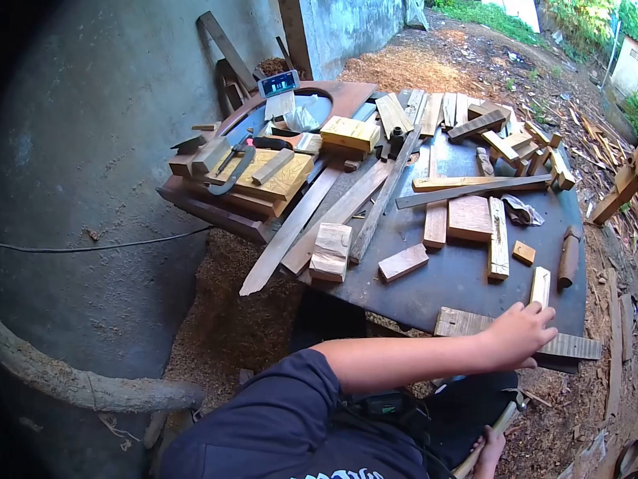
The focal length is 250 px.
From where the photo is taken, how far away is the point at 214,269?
3.860ft

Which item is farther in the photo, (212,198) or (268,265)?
(212,198)

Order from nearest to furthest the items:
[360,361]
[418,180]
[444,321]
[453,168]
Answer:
[360,361] → [444,321] → [418,180] → [453,168]

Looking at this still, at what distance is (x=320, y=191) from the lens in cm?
56.5

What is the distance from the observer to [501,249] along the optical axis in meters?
0.368

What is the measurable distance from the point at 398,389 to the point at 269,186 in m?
0.465

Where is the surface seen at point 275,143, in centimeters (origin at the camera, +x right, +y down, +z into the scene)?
(-11.6, -24.3, 58.8)

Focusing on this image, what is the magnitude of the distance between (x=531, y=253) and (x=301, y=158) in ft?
1.700

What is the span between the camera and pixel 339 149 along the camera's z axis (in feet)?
1.944

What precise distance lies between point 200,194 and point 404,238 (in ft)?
1.638

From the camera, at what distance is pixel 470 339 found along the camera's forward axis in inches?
9.85

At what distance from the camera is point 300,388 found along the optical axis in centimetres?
23.1

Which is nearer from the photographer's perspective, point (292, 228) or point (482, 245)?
point (482, 245)

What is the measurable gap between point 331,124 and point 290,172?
20.5 cm

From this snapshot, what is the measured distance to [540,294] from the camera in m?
0.305

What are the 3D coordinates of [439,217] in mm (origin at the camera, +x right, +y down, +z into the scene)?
(229, -44, 429)

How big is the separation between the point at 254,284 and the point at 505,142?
61.5cm

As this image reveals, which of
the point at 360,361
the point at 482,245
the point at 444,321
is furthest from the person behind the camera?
the point at 482,245

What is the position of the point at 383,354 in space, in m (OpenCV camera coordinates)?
(0.076, 0.142, 0.271)

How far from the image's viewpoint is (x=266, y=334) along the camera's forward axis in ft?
3.548

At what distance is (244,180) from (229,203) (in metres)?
0.068

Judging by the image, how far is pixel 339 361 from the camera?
27.7 centimetres

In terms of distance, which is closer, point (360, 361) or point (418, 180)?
point (360, 361)
